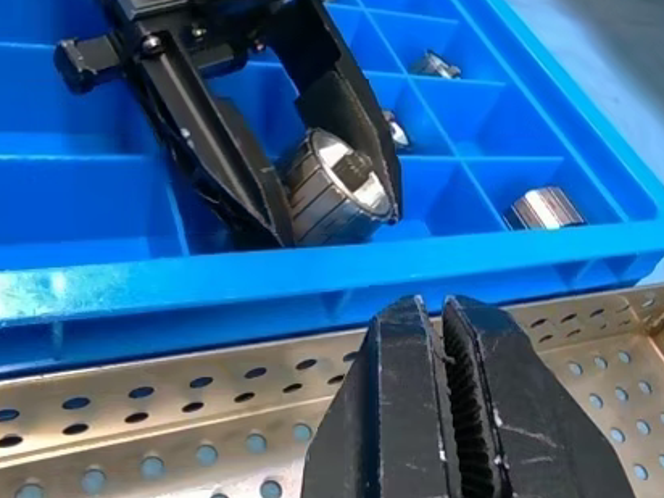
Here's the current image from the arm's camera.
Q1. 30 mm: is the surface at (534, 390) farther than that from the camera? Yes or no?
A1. yes

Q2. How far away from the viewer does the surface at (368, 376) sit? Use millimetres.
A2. ~75 mm

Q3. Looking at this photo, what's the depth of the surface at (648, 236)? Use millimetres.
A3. ~218 mm

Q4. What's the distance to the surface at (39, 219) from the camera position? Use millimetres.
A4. ~190 mm

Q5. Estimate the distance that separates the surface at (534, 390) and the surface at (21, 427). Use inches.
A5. ~4.9 in

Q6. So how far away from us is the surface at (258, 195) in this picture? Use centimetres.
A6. ~16.8 cm

